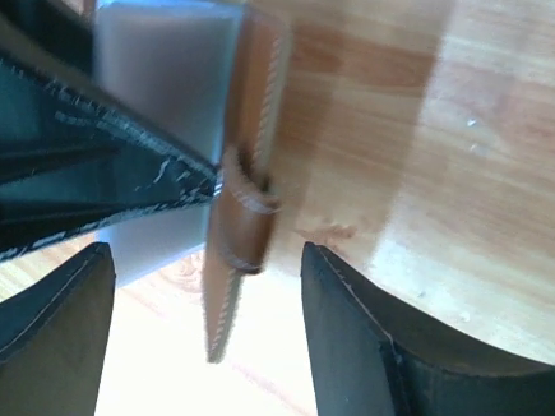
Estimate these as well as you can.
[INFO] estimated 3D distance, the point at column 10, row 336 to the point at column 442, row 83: 5.6 inches
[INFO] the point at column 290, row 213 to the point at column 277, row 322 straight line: 1.8 inches
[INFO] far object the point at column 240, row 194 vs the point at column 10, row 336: The point at column 240, row 194
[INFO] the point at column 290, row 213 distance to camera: 8.3 inches
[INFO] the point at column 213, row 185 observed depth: 6.3 inches
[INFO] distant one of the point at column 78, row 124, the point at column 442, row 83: The point at column 442, row 83
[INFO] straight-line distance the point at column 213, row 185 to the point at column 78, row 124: 1.7 inches
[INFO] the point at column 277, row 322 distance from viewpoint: 8.9 inches
